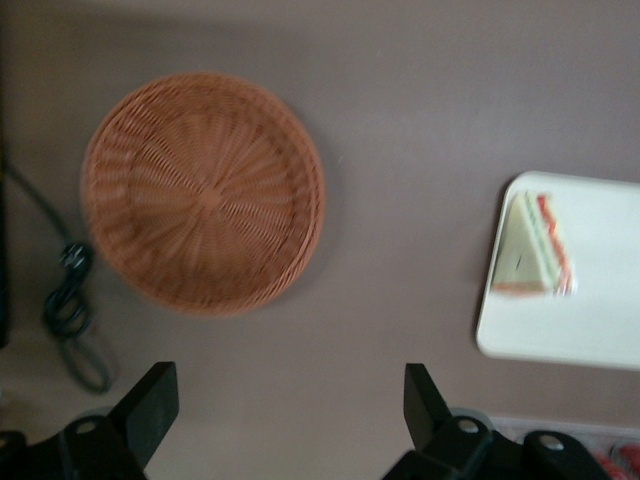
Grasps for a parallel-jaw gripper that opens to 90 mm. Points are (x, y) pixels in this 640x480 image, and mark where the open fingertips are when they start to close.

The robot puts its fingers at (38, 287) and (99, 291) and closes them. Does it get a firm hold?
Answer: Yes

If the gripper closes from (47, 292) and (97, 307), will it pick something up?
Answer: Yes

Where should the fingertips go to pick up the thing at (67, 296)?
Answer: [[48, 286], [93, 292]]

